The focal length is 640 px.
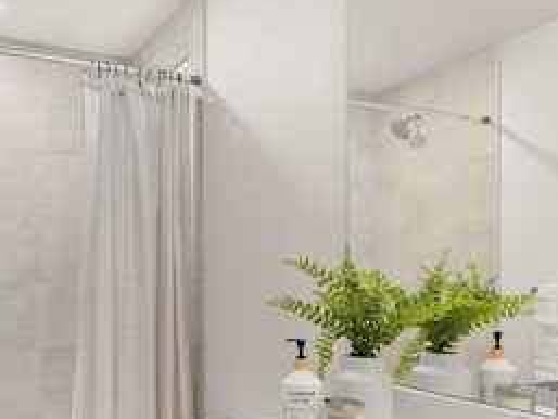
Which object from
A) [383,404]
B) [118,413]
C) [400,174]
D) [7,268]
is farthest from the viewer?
[7,268]

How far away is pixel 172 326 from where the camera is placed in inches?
89.0

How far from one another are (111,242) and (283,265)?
65cm

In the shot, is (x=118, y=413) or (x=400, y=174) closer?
(x=400, y=174)

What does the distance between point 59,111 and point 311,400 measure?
7.45 feet

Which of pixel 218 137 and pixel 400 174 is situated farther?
pixel 218 137

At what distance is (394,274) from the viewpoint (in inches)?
61.9

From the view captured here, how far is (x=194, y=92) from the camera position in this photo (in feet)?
8.20

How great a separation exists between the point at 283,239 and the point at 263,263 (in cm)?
14

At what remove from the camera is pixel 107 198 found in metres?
2.23

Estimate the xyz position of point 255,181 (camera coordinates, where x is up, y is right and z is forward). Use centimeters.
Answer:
(8, -9, 213)

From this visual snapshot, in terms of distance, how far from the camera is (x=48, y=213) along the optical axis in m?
2.96

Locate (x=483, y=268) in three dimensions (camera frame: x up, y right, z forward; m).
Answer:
(-0.13, 0.41, 1.39)

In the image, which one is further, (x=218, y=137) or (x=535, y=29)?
(x=218, y=137)

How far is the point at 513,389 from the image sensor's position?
4.18ft

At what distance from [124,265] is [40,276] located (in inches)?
35.9

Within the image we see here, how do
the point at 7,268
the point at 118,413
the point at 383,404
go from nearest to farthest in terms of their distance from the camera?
the point at 383,404 → the point at 118,413 → the point at 7,268

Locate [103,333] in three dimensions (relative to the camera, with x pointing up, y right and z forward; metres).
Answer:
(-0.43, -0.61, 2.14)

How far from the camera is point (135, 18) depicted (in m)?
2.80

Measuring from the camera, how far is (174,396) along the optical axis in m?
2.24

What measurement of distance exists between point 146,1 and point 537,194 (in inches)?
73.9

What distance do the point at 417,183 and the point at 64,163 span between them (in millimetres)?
2011

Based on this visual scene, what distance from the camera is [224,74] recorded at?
2.34 m
